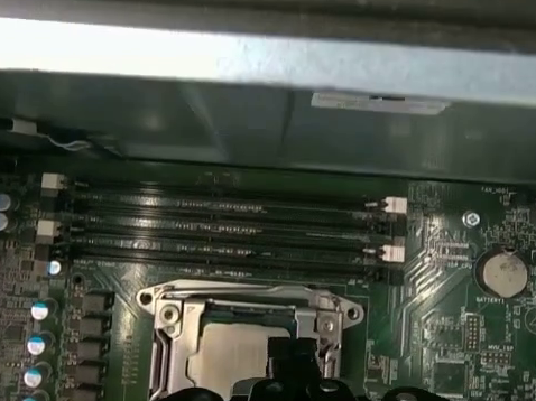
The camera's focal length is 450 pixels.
gripper opening for the round coin battery = 0.9 inches
